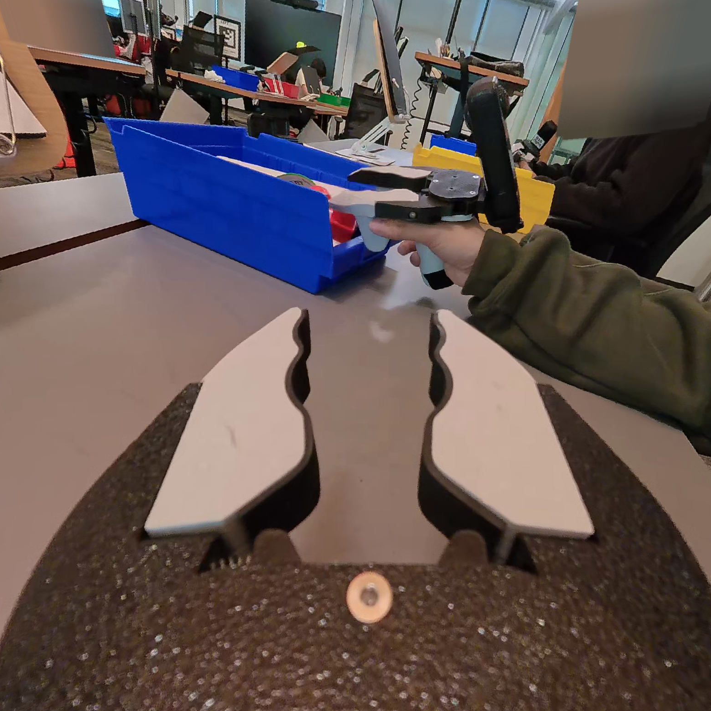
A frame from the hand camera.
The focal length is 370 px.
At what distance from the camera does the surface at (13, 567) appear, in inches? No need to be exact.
6
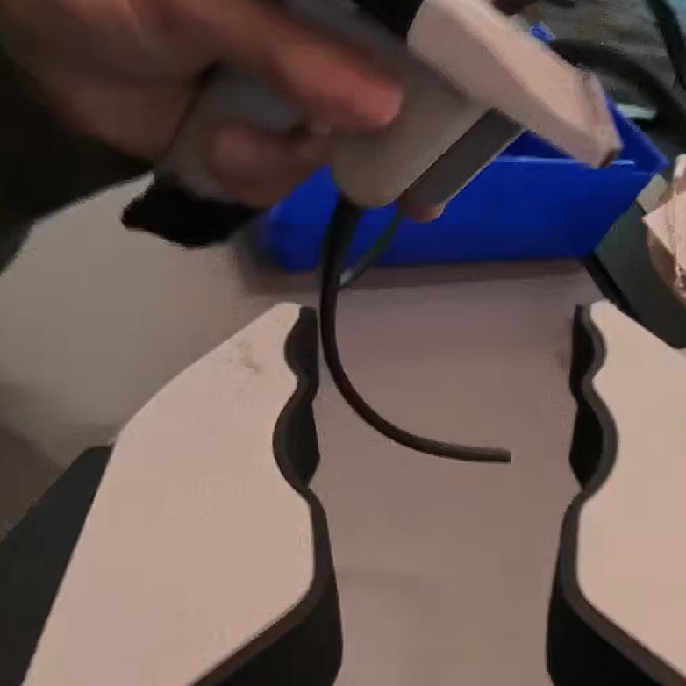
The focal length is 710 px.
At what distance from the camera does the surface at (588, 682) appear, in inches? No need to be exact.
3
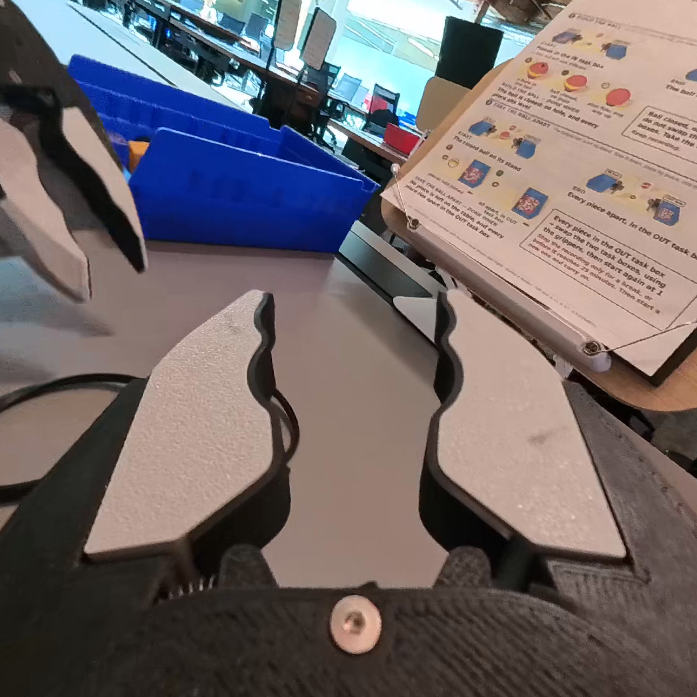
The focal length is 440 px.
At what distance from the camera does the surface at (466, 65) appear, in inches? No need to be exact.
69
